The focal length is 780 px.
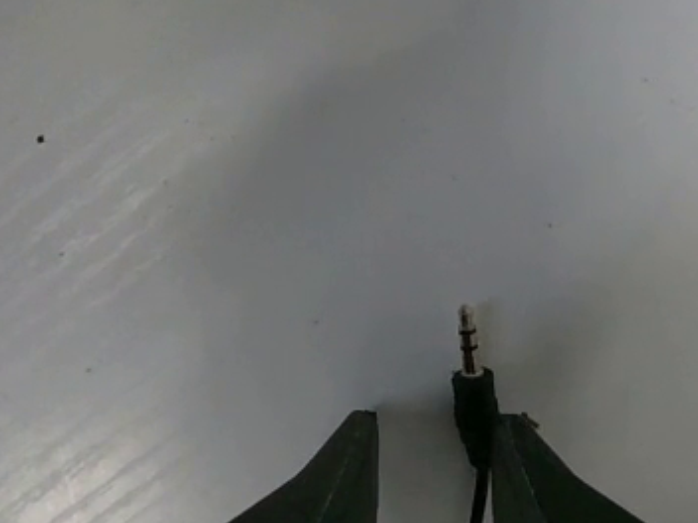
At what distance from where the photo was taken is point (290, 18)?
146mm

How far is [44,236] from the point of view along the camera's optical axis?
0.15 meters

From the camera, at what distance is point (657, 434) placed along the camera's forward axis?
0.504 feet

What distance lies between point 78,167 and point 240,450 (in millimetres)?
59

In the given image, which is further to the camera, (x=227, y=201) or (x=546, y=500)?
(x=227, y=201)

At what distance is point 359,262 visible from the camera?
0.490 ft

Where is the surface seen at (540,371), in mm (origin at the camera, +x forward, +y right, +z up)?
(152, 38, -22)

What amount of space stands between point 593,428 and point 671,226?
4.4cm

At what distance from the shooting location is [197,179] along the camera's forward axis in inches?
5.80

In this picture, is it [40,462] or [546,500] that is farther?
[40,462]

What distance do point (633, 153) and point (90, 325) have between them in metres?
0.11

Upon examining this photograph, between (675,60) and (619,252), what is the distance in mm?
39

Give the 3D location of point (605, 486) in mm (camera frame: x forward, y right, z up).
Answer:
(154, 53, -47)

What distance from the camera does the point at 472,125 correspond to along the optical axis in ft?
0.49

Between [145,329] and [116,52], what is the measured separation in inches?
1.94

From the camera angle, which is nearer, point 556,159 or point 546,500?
point 546,500

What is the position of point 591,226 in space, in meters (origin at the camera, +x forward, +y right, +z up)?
(0.150, 0.048, 0.007)

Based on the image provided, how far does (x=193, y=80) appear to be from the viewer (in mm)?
146

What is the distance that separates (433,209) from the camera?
14.9 centimetres

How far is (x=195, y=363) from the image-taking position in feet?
0.49

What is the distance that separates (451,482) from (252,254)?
59 mm
